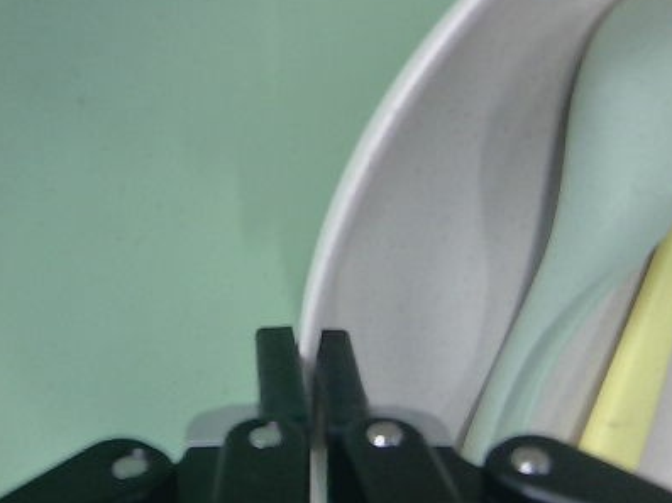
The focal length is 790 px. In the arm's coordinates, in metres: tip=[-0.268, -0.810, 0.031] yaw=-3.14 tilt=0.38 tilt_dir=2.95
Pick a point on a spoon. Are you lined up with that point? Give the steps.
Spoon: at (642, 93)
Where the gripper would land: (249, 316)
Gap right in the picture ≈ 0.078 m
Gap up in the picture ≈ 0.053 m
Picture right, in the arm's axes = (cos(yaw), sin(yaw)) = (cos(-3.14), sin(-3.14)) = (-1.000, -0.002)
Picture up, in the arm's axes = (-sin(yaw), cos(yaw)) = (0.002, -1.000)
Move = gap right × picture right + gap up × picture up = 0.078 × (-1.000, -0.002) + 0.053 × (0.002, -1.000) = (-0.078, -0.053) m
Target = tip + move = (-0.268, -0.810) + (-0.078, -0.053) = (-0.346, -0.863) m
Distance to move = √((-0.078)² + (-0.053)²) = 0.094 m
Lined up (within 0.02 m)? 0.094 ≥ 0.02, so no
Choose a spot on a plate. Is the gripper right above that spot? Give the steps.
Plate: at (430, 243)
Where the gripper would land: (249, 316)
Gap right in the picture ≈ 0.035 m
Gap up in the picture ≈ 0.021 m
Picture right, in the arm's axes = (cos(yaw), sin(yaw)) = (cos(-3.14), sin(-3.14)) = (-1.000, -0.002)
Picture up, in the arm's axes = (-sin(yaw), cos(yaw)) = (0.002, -1.000)
Move = gap right × picture right + gap up × picture up = 0.035 × (-1.000, -0.002) + 0.021 × (0.002, -1.000) = (-0.035, -0.021) m
Target = tip + move = (-0.268, -0.810) + (-0.035, -0.021) = (-0.303, -0.831) m
Distance to move = √((-0.035)² + (-0.021)²) = 0.041 m
Lined up (within 0.02 m)? 0.041 ≥ 0.02, so no
